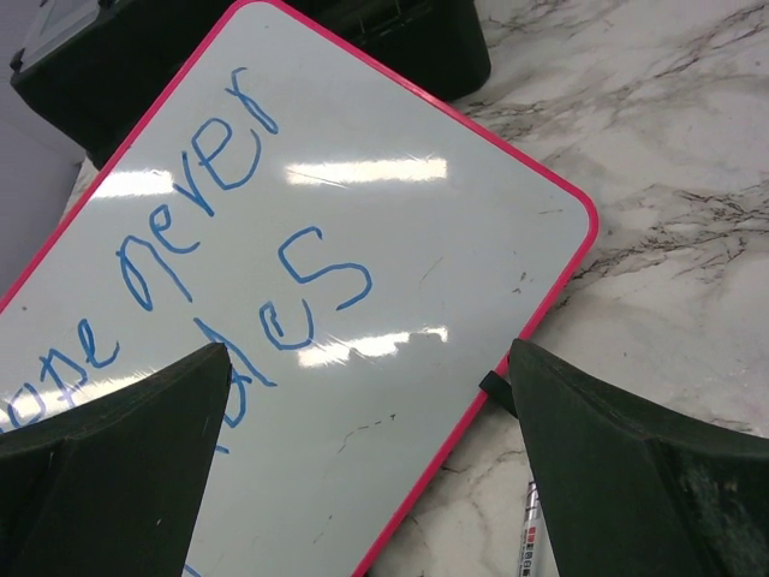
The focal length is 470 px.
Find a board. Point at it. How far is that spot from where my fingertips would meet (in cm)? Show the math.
Where the fingertips would meet: at (368, 353), depth ≈ 14.9 cm
Board: at (300, 213), depth ≈ 31.1 cm
Forward = object depth − fingertip depth = 31.1 − 14.9 = 16.2 cm
Right of the fingertips ≈ -5.1 cm
Down from the fingertips ≈ -7.1 cm
Distance = √(forward² + right² + down²) = √(16.2² + (-5.1)² + (-7.1)²) = 18.4 cm
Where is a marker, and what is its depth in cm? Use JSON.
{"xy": [532, 534], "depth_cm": 27.0}
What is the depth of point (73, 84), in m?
0.411
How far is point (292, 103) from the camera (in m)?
0.321
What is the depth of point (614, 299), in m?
0.306
